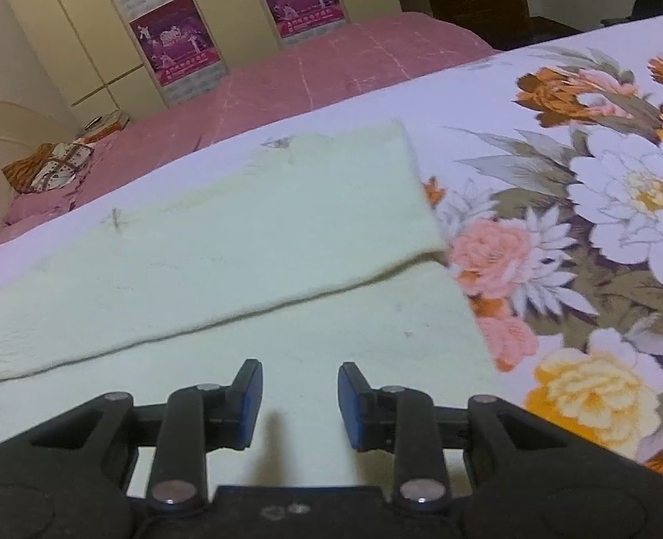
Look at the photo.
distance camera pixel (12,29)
163.0 cm or so.
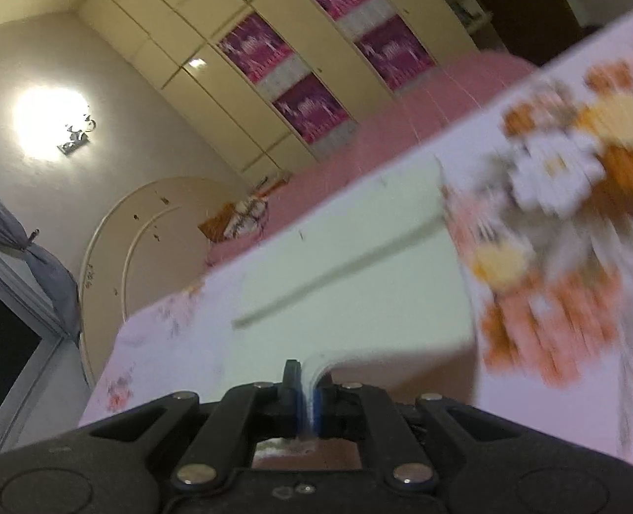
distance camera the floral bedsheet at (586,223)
27.6 cm or so.
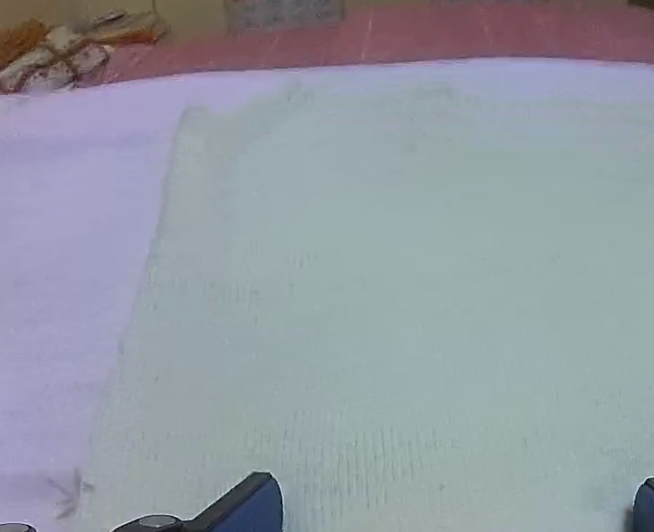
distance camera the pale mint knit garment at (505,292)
19.7 cm or so.
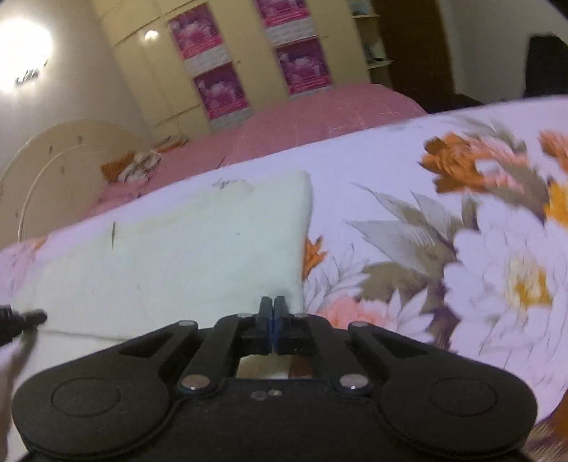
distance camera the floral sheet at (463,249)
15.0 cm or so.
